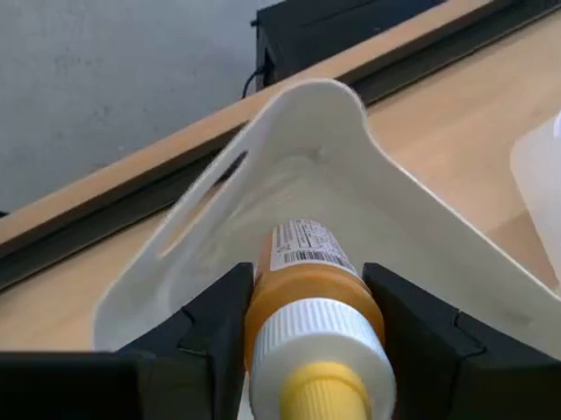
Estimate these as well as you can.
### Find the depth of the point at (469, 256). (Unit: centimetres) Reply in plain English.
The z-distance from the camera to the point at (469, 256) is 18.8 cm.

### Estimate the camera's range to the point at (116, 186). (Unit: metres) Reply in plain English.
In this image, the depth of the point at (116, 186) is roughly 0.199 m.

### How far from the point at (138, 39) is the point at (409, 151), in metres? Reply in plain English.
The distance separating the point at (409, 151) and the point at (138, 39) is roughly 1.074 m.

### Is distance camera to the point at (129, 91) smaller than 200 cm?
yes

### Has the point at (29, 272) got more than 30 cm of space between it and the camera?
no

